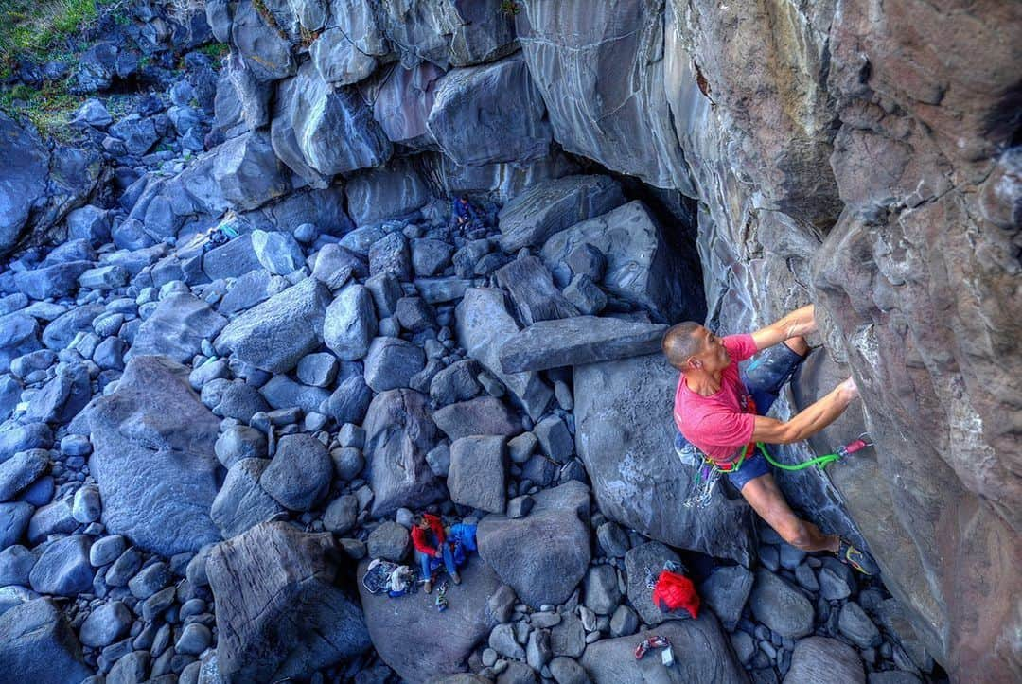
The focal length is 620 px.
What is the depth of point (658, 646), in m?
5.332
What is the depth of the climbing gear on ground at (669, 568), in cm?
579.3
